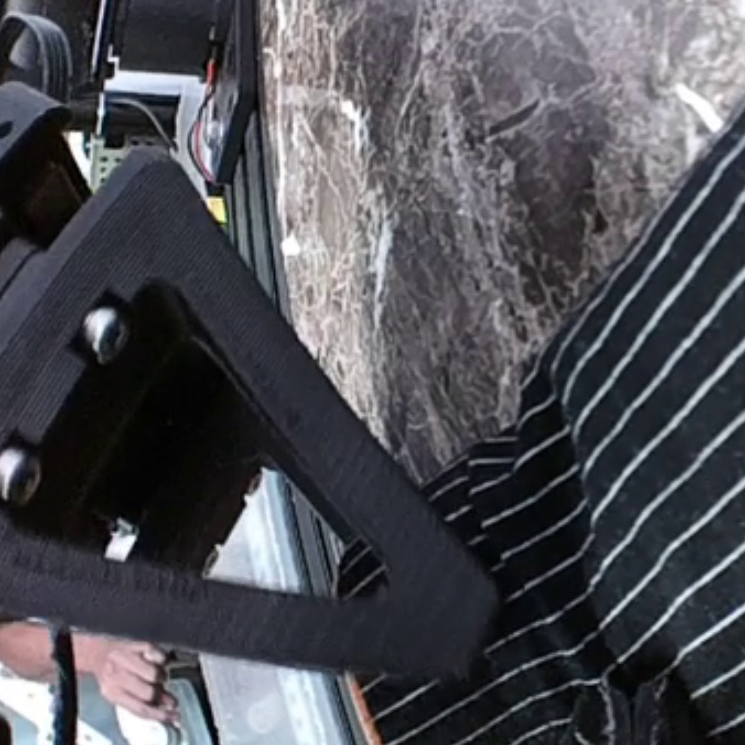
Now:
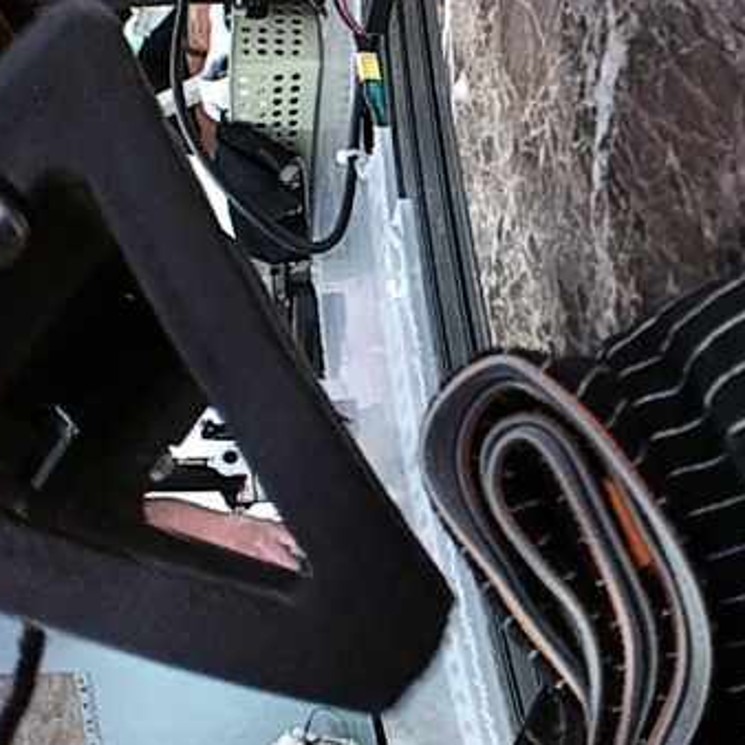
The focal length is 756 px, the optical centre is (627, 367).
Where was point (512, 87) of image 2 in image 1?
[325, 250]
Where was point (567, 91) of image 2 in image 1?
[359, 259]
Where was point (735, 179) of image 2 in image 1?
[444, 324]
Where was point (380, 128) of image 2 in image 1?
hidden
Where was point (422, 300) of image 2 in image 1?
hidden
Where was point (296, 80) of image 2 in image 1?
hidden
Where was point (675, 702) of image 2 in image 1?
moved
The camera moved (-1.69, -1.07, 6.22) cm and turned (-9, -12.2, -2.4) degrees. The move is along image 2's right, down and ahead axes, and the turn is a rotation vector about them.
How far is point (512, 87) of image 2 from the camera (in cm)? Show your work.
Match in image 1: (325, 250)
Lens distortion: too large to triangulate
Depth by eye ≈ 15.5 cm
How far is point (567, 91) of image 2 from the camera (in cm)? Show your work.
Match in image 1: (359, 259)
Lens distortion: too large to triangulate
Depth by eye ≈ 13.0 cm
